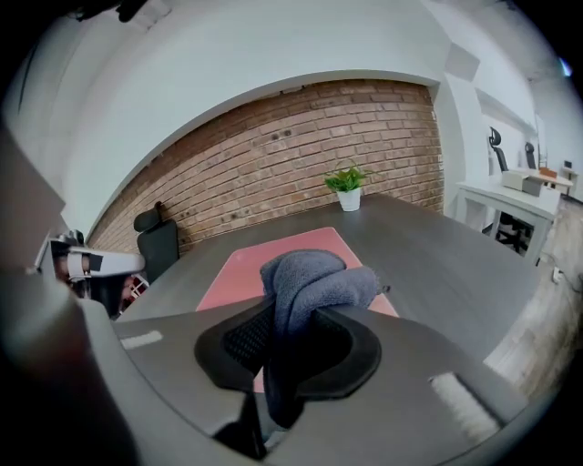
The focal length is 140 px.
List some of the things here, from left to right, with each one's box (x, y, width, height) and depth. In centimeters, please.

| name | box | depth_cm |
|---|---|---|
| pink desk mat | [197, 228, 201, 89] | 34.9 |
| potted green plant | [324, 159, 44, 52] | 54.9 |

